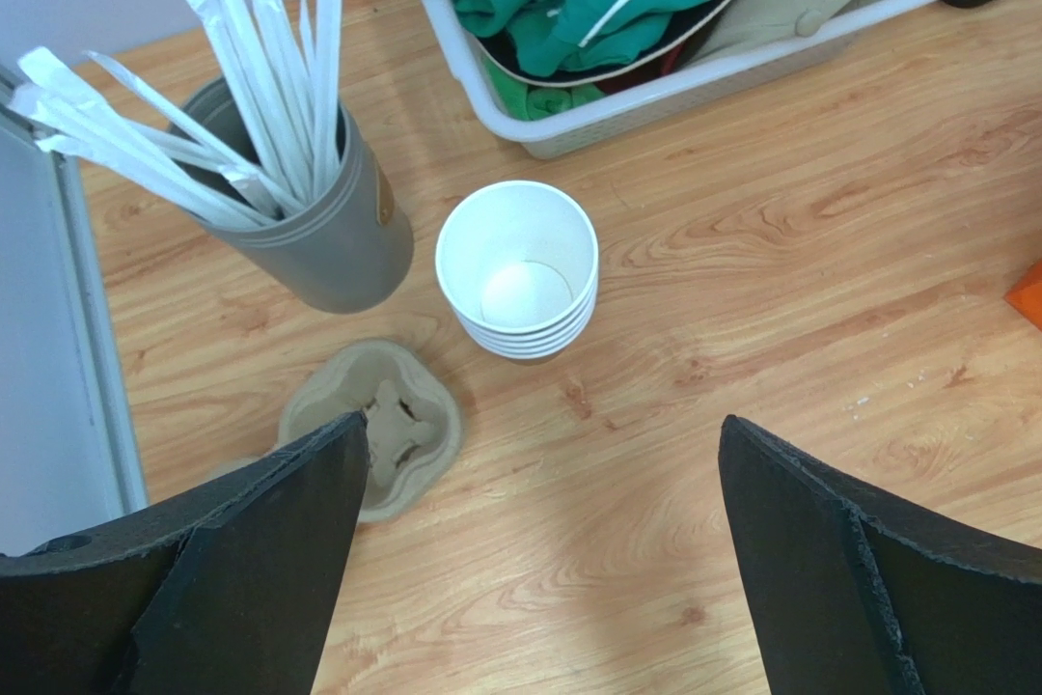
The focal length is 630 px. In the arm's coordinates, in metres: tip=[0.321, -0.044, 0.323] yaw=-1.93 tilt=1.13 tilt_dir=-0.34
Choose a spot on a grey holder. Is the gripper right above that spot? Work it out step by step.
Grey holder: at (332, 252)
Going straight down, the gripper lands at: (563, 489)
Offset right in the image ~ -0.141 m
Offset up in the image ~ 0.136 m
Image right, in the arm's axes = (cos(yaw), sin(yaw)) = (cos(-1.93), sin(-1.93)) = (-0.352, -0.936)
Image up, in the arm's axes = (-sin(yaw), cos(yaw)) = (0.936, -0.352)
Move = offset right * image right + offset up * image up = -0.141 * (-0.352, -0.936) + 0.136 * (0.936, -0.352) = (0.177, 0.084) m
Target = tip + move = (0.321, -0.044) + (0.177, 0.084) = (0.498, 0.040) m
Distance to move = sqrt(0.177**2 + 0.084**2) = 0.196 m
Lined up (within 0.02 m)? 0.196 >= 0.02, so no
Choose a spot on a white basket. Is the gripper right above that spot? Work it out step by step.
White basket: at (628, 109)
Going straight down, the gripper lands at: (563, 489)
Offset right in the image ~ 0.043 m
Offset up in the image ~ 0.233 m
Image right, in the arm's axes = (cos(yaw), sin(yaw)) = (cos(-1.93), sin(-1.93)) = (-0.352, -0.936)
Image up, in the arm's axes = (-sin(yaw), cos(yaw)) = (0.936, -0.352)
Move = offset right * image right + offset up * image up = 0.043 * (-0.352, -0.936) + 0.233 * (0.936, -0.352) = (0.203, -0.122) m
Target = tip + move = (0.321, -0.044) + (0.203, -0.122) = (0.524, -0.166) m
Distance to move = sqrt(0.203**2 + (-0.122)**2) = 0.237 m
Lined up (within 0.02 m)? 0.237 >= 0.02, so no
